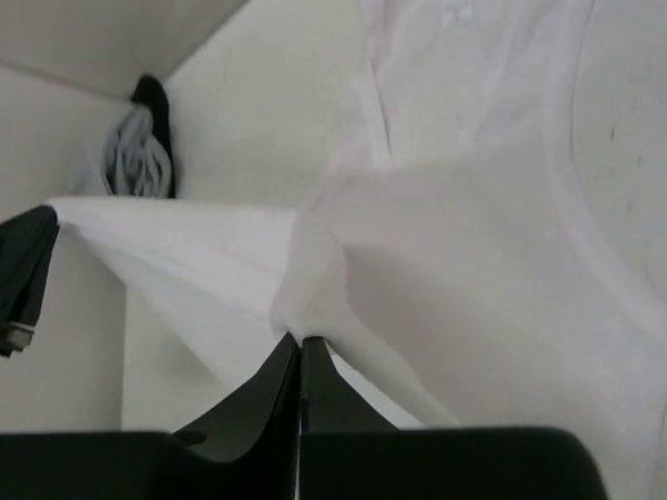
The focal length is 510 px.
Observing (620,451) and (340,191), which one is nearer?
(620,451)

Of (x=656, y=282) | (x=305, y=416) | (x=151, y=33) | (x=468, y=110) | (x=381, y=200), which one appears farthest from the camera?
(x=151, y=33)

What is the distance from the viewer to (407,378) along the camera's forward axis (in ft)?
1.093

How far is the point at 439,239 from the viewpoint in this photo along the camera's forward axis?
1.091 feet

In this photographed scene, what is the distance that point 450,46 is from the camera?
1.127 feet

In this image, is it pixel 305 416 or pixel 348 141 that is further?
pixel 348 141

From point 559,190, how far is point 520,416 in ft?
0.412

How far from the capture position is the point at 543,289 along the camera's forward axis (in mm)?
276

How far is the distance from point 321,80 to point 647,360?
332mm

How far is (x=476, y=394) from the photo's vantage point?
29.8cm

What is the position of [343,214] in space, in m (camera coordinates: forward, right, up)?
(0.404, 0.007, 0.028)

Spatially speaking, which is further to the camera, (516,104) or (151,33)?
(151,33)

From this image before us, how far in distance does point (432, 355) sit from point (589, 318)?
0.100 meters

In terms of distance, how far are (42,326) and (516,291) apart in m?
0.700

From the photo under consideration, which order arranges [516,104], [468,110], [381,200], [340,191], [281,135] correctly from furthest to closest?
[281,135]
[340,191]
[381,200]
[468,110]
[516,104]

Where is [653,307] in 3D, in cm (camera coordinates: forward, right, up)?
(23.5, 14.9, -2.7)

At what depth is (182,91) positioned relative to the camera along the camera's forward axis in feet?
2.206

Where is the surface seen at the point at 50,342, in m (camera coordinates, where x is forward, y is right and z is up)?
(0.733, -0.423, -0.139)

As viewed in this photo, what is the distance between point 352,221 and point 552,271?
163 mm

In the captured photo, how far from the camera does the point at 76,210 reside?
0.318 m

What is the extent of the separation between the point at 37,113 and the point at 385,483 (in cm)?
90.3

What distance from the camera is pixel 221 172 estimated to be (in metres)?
0.569

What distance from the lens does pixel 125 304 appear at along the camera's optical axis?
81.6 centimetres
